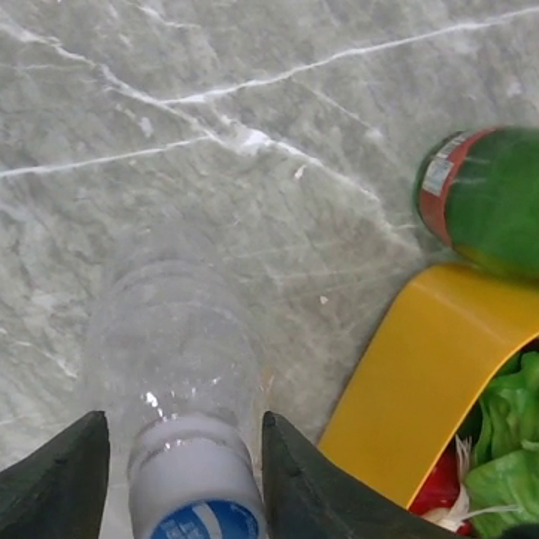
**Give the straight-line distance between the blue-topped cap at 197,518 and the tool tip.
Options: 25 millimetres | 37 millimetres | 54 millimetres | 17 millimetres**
37 millimetres

